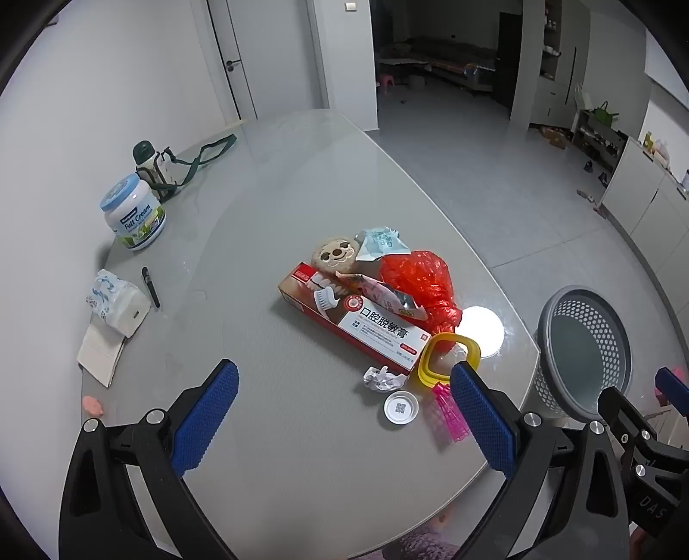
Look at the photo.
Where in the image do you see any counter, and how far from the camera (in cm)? (x=259, y=216), 50.8 cm
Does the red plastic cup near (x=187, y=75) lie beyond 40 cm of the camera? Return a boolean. No red plastic cup in view.
